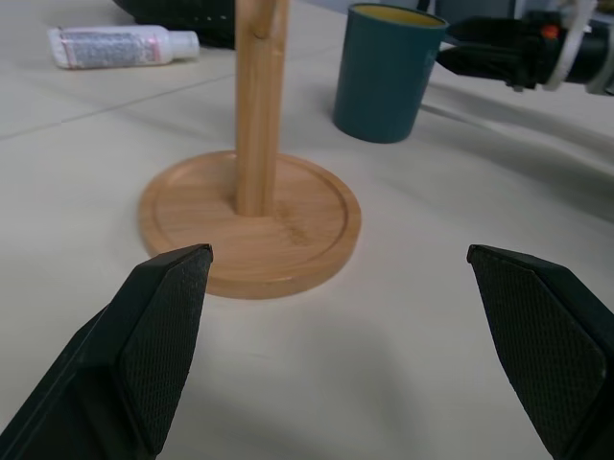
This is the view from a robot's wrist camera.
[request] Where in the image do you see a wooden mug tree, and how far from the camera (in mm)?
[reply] x=256, y=105, 175 mm
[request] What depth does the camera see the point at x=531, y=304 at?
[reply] The point at x=531, y=304 sits about 75 mm away.
